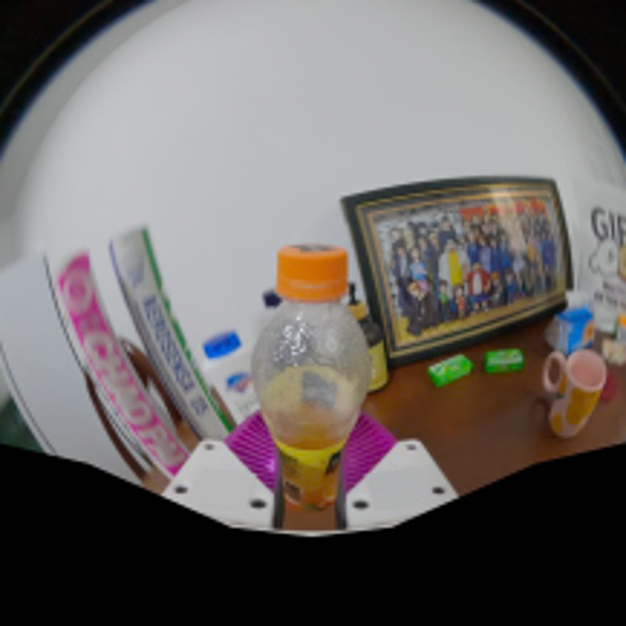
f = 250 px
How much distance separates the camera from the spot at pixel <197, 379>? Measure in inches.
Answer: 13 in.
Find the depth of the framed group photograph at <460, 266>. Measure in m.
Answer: 0.44 m.
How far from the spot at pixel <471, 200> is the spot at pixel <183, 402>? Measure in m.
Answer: 0.65 m.
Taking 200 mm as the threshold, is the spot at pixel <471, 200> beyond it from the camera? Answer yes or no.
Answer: Yes.
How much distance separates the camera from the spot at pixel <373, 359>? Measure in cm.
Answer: 42 cm.
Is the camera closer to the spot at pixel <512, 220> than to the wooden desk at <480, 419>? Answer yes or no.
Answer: No.
